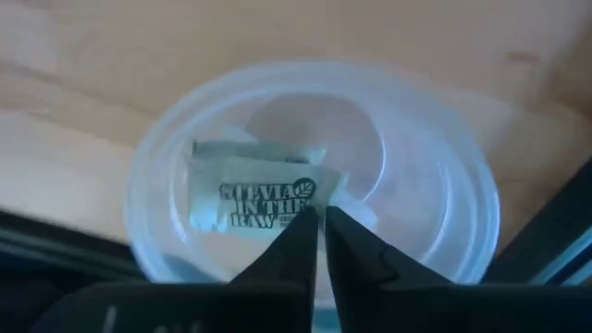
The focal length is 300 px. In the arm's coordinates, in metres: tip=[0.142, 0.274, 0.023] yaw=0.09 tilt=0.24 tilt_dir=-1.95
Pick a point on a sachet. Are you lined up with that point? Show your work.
Sachet: pixel (254, 200)
Where the gripper would land: (326, 190)
Error right in the picture ≈ -0.027 m
Error up in the picture ≈ 0.001 m
Picture right, in the arm's axes = (cos(yaw), sin(yaw)) = (cos(0.09), sin(0.09)) = (0.996, 0.090)
Picture up, in the arm's axes = (-sin(yaw), cos(yaw)) = (-0.090, 0.996)
Move = error right · picture right + error up · picture up = -0.027 · (0.996, 0.090) + 0.001 · (-0.090, 0.996) = (-0.027, -0.001) m
New position = tip + move = (0.142, 0.274) + (-0.027, -0.001) = (0.115, 0.273) m
Length of the move = √((-0.027)² + (-0.001)²) = 0.027 m
Lined up (within 0.02 m)? 0.027 ≥ 0.02, so no
